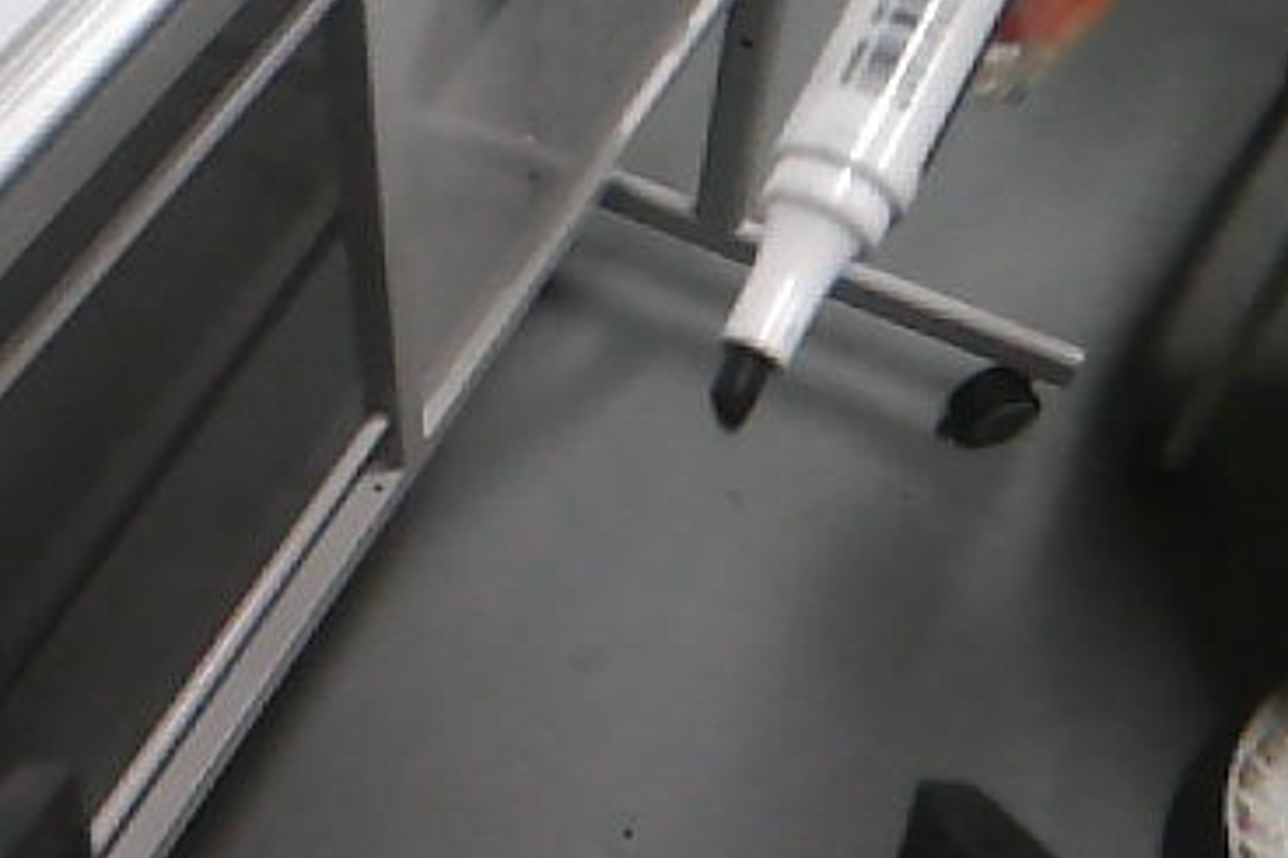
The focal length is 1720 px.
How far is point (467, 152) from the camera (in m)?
0.73
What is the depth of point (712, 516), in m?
1.25
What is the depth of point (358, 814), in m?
1.13
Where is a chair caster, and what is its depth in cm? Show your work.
Location: (995, 404)
Edges: (947, 437), (1029, 383)
Apparent span = sqrt((1029 - 947)^2 + (437 - 383)^2) = 98 px
Physical span ≈ 7.0 cm
Depth = focal length * physical span / apparent span = 1720 * 7.0 / 98 = 122.9 cm
